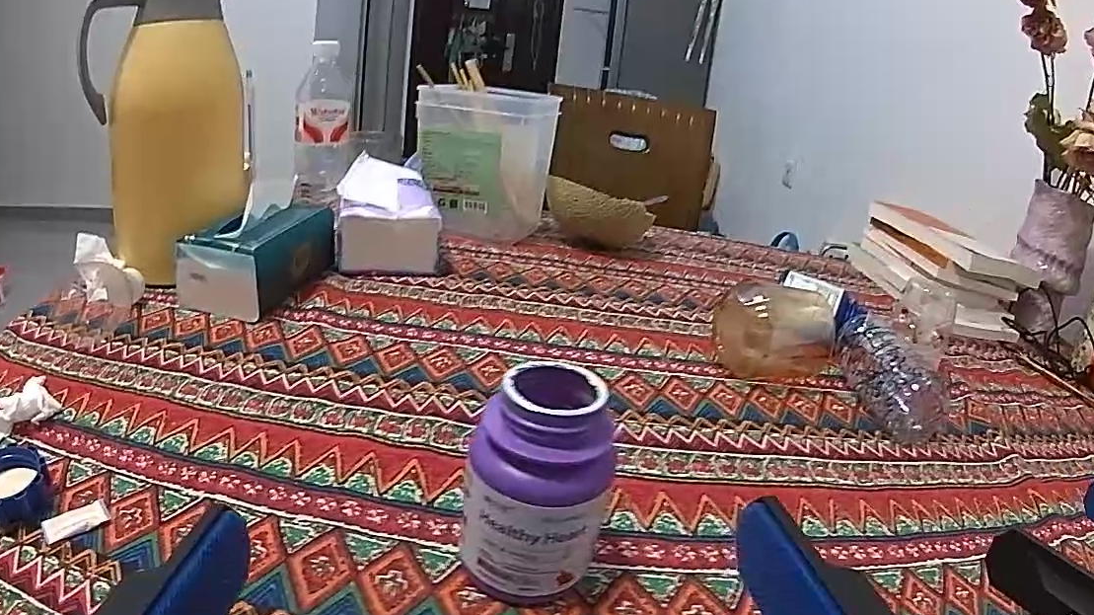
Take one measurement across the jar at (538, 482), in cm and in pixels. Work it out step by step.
Real span ≈ 5.7 cm
Endpoints: (467, 467), (607, 498)
Span in pixels = √((607 − 467)² + (498 − 467)²) = 143 px
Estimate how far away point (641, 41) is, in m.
2.868
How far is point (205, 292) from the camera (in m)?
0.466
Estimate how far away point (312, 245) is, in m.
0.530
